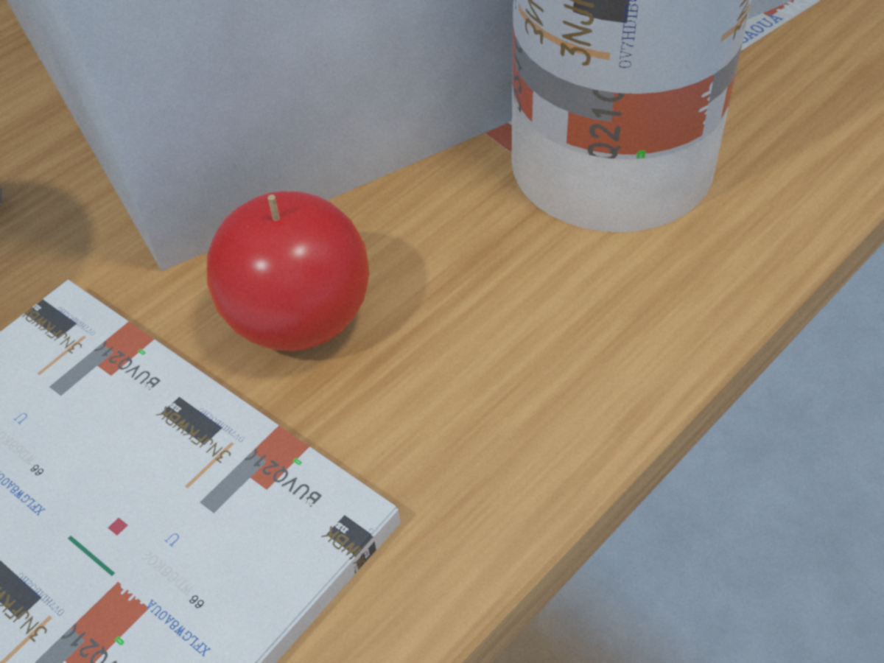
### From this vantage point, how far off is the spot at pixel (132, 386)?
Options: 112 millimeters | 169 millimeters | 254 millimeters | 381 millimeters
381 millimeters

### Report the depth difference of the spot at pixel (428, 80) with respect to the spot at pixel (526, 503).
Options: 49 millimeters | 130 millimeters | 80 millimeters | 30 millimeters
80 millimeters

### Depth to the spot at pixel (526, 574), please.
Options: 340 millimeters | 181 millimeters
340 millimeters

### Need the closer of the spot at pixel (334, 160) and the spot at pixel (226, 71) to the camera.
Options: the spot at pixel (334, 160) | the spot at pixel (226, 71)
the spot at pixel (226, 71)

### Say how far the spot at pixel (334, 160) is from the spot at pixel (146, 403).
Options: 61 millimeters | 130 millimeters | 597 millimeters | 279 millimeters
130 millimeters

